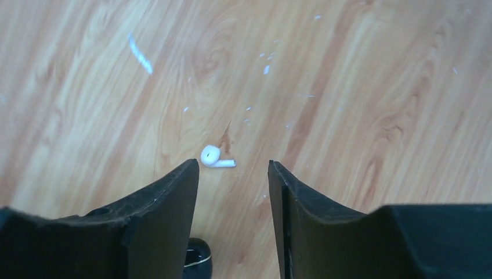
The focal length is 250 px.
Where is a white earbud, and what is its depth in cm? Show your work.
Location: (210, 153)
Endpoints: (203, 150), (225, 167)
Apparent size = √((225 − 203)² + (167 − 150)²) = 28 px
True size ≈ 2.5 cm
Distance = focal length × true size ÷ apparent size = 250 × 2.5 ÷ 28 = 22.3 cm
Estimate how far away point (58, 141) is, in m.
0.190
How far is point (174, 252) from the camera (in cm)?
9.9
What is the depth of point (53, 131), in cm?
18.9
